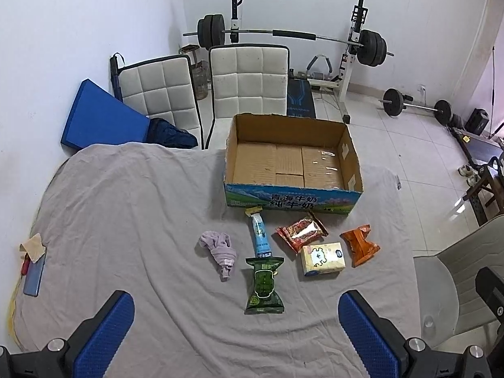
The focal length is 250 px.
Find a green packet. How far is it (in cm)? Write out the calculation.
Pixel: (264, 298)
Opposite edges: (264, 257), (264, 313)
Size in pixels = 313 - 257 = 56 px
Physical size ≈ 12.3 cm
Distance = focal length · physical size / size in pixels = 250 · 12.3 / 56 = 54.9 cm
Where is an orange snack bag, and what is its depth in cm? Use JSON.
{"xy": [362, 249], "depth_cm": 55.1}
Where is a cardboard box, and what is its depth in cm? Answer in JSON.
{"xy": [282, 162], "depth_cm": 69.9}
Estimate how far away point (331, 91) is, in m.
2.078
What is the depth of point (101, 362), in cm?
7.7
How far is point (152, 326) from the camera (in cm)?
49.2
